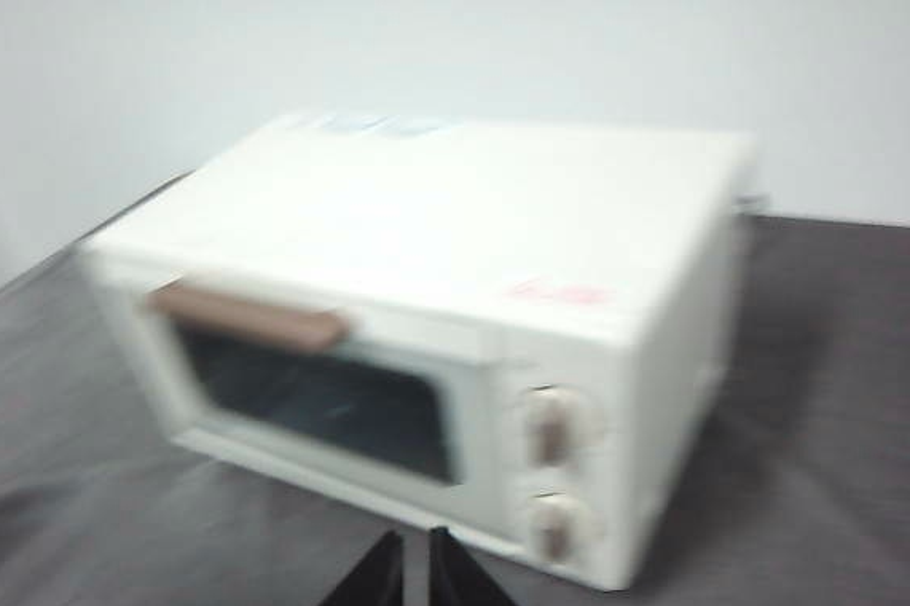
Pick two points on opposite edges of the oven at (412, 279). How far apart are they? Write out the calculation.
True size ~ 27.3 cm
Edges: (337, 500), (466, 125)
Size in pixels = sqrt((466 - 337)**2 + (500 - 125)**2) = 397 px
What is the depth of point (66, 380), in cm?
70.9
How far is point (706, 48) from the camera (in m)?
0.648
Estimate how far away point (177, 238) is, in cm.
43.9
